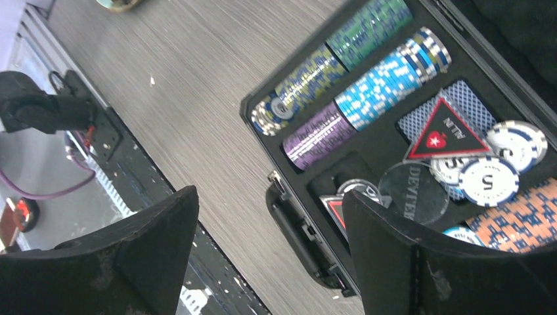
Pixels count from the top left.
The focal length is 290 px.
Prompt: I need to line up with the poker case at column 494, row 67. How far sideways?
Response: right by 178 mm

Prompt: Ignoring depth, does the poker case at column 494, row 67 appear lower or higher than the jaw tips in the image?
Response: higher

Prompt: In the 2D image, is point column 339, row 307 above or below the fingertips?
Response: below

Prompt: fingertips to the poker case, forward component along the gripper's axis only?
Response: 118 mm

